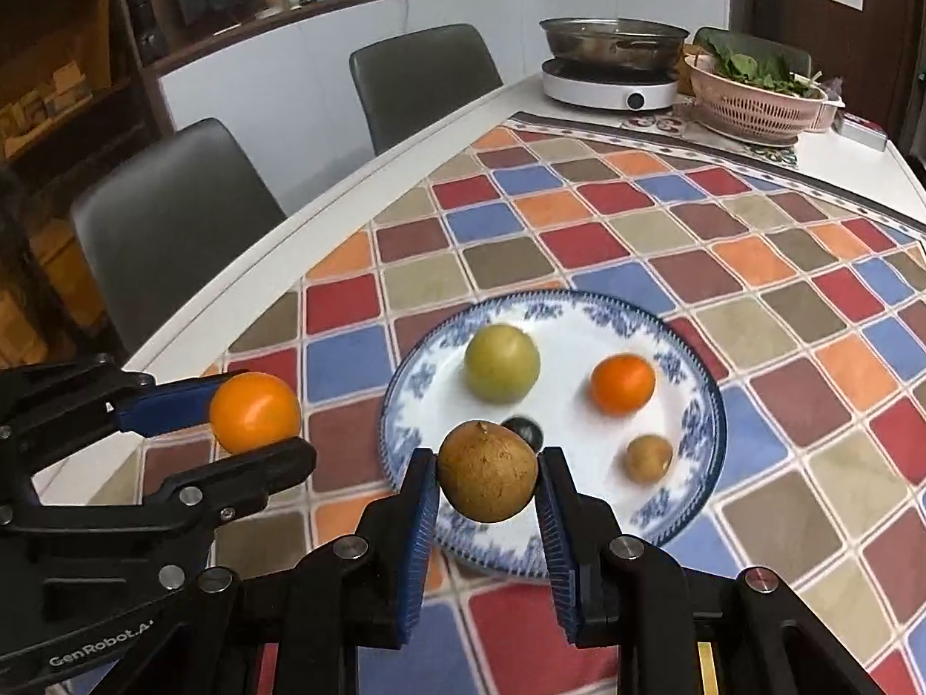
If the left and right halves of the photo were swapped, would the pink basket at column 761, row 113 end up in the left half?
=> Yes
Would the centre of the photo get closer to the pink basket at column 761, row 113 if the pink basket at column 761, row 113 were nudged slightly leftward?
=> Yes
